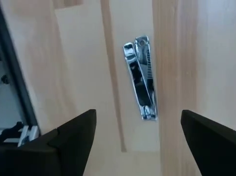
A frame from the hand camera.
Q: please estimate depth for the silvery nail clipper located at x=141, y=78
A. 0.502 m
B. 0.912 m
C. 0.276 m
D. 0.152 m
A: D. 0.152 m
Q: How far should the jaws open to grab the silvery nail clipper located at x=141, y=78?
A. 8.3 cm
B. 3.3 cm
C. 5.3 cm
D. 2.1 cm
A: D. 2.1 cm
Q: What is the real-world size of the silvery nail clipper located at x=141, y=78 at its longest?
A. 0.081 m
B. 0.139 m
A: A. 0.081 m
